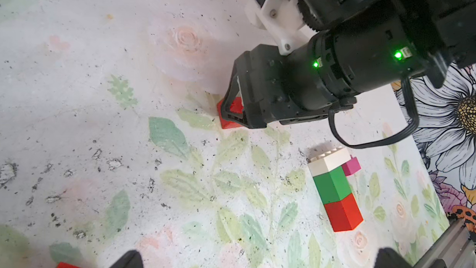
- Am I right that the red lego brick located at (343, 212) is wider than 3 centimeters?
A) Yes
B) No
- A
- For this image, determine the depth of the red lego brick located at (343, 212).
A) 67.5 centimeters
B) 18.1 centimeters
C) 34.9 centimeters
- C
